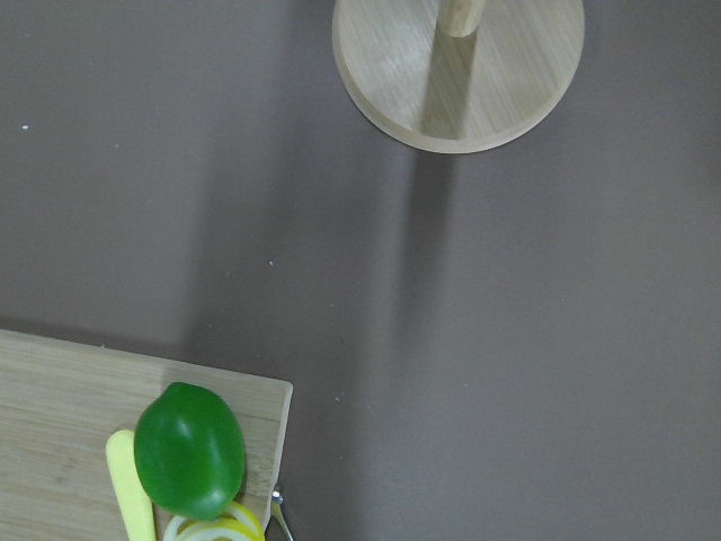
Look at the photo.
> Point x=533, y=303: more than 100 mm from the lens or not?
Yes
> Point x=534, y=34 — depth, in mm? No need to be exact.
305 mm
> Camera distance of point x=142, y=299, in mm? No need to be exact.
328 mm
